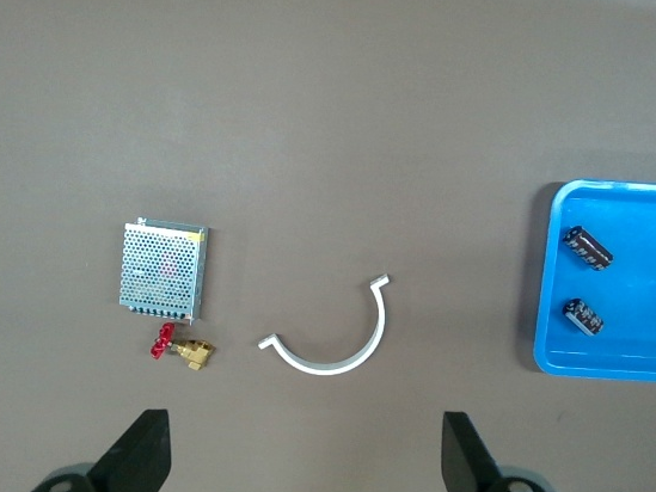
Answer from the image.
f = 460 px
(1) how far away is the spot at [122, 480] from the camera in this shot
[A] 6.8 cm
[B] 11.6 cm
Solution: [B]
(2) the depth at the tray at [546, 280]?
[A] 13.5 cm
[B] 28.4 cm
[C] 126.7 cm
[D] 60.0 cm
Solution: [D]
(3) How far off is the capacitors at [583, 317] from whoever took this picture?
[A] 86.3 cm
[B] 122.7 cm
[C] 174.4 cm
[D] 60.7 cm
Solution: [D]
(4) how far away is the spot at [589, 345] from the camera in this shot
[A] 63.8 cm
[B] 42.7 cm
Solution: [A]
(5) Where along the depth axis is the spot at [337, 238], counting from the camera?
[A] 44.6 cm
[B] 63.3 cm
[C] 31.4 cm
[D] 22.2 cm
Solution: [B]
